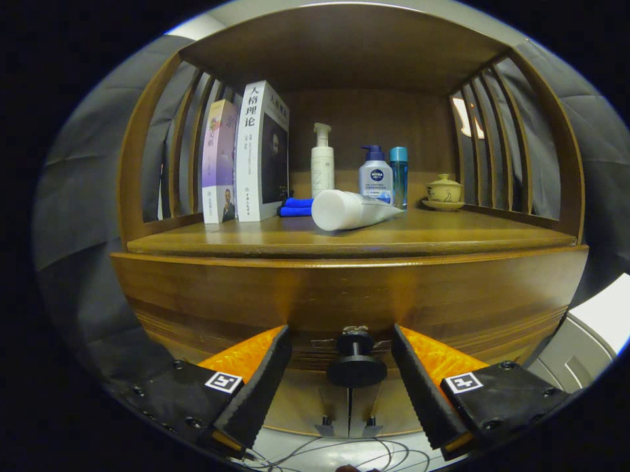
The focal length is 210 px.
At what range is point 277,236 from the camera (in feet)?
0.56

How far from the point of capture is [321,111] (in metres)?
0.43

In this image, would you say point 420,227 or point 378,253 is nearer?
point 378,253

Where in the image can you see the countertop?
[447,231]

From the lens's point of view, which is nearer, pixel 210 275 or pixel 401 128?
pixel 210 275

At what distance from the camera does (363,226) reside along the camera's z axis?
0.20 metres

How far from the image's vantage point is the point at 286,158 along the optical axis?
40.4cm

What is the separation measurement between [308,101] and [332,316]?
53.6 cm

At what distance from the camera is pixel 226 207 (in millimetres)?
310

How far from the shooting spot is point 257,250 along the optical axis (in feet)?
0.46

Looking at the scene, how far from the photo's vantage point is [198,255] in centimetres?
14.8

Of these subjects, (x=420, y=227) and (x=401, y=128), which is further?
(x=401, y=128)

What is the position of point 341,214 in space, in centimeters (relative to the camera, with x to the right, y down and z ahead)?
(2.1, -2.0, 16.9)

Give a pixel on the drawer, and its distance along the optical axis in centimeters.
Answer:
(216,298), 14.1 centimeters

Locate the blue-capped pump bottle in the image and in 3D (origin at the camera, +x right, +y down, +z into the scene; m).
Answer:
(375, 176), at (0.099, -0.119, 0.343)

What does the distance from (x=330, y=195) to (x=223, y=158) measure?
21.8cm

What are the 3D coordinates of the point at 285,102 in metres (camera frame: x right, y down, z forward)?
(-0.089, -0.385, 0.440)

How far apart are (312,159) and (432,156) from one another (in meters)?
0.28

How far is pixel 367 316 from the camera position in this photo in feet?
0.43

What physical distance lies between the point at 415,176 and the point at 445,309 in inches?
15.84
